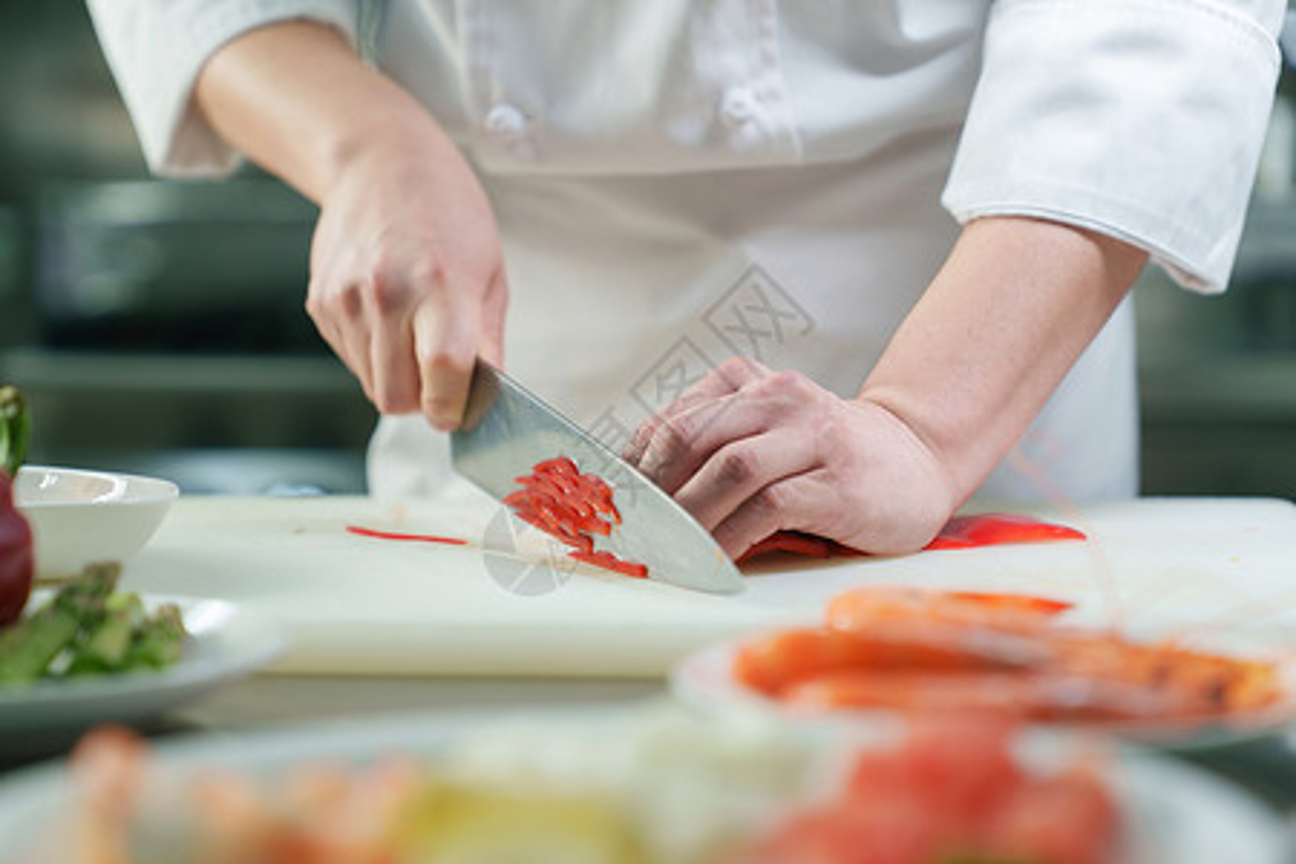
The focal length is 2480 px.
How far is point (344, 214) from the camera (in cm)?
122.2
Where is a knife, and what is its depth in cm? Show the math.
Location: (635, 496)
Edges: (468, 401), (741, 588)
Size in pixels = √((741 − 468)² + (588 − 401)²) = 331 px
Real size ≈ 14.8 cm
Depth = focal length × real size ÷ size in pixels = 2480 × 14.8 ÷ 331 = 110.9 cm
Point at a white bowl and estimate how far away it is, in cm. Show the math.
Location: (87, 516)
Edges: (27, 519), (168, 508)
Size in pixels = √((168 − 27)² + (519 − 508)²) = 141 px
Real size ≈ 5.9 cm
Depth = focal length × real size ÷ size in pixels = 2480 × 5.9 ÷ 141 = 103.8 cm
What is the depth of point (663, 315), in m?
1.334
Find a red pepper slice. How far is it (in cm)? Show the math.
Location: (943, 542)
Edges: (738, 560), (1078, 531)
Size in pixels = √((1078 − 738)² + (560 − 531)²) = 341 px
Real size ≈ 16.0 cm
Depth = focal length × real size ÷ size in pixels = 2480 × 16.0 ÷ 341 = 116.4 cm
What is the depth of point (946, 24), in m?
1.283
